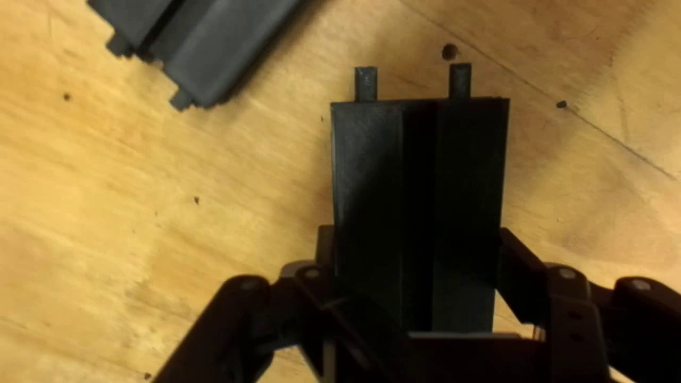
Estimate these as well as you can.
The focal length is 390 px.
How far is the black bar located at (367, 175) from where the picture was taken?
Answer: 0.141 meters
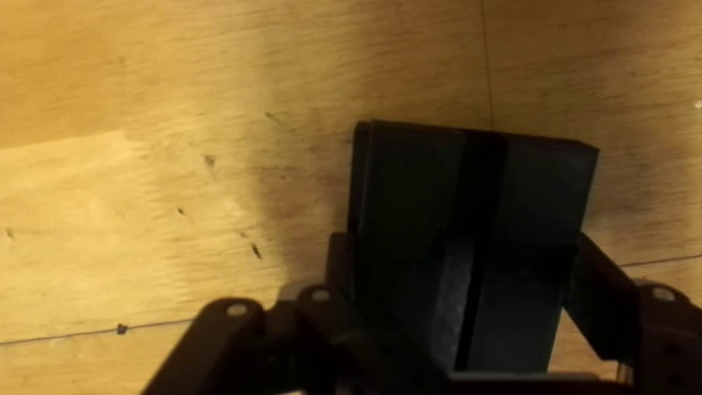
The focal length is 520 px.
How far is the point at (268, 130) from where the picture was taken?
Answer: 0.175 meters
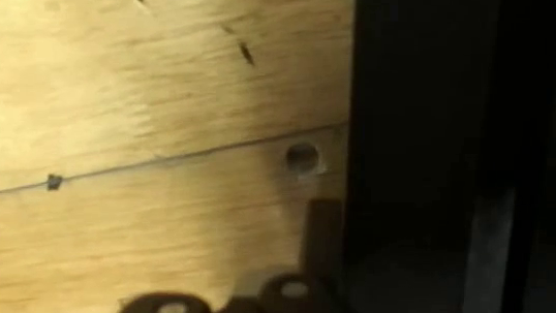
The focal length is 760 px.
How far is the lengthwise groove located at (533, 45) from where the picture was taken?
Answer: 0.134 meters
